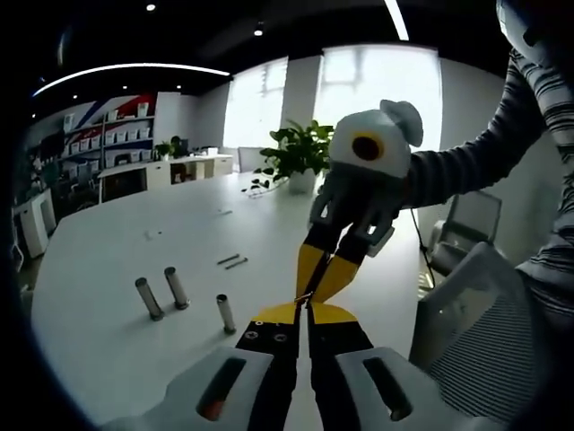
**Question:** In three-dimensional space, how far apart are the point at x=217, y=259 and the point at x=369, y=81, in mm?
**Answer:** 2879 millimeters

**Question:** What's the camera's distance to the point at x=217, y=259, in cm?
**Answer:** 35.2 centimeters

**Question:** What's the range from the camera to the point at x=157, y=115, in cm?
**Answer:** 323.3 centimeters

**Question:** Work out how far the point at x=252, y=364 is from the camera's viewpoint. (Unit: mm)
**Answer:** 49 millimeters

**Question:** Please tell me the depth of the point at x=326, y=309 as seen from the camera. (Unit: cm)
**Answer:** 9.8 centimeters

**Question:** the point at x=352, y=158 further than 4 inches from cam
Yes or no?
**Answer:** yes

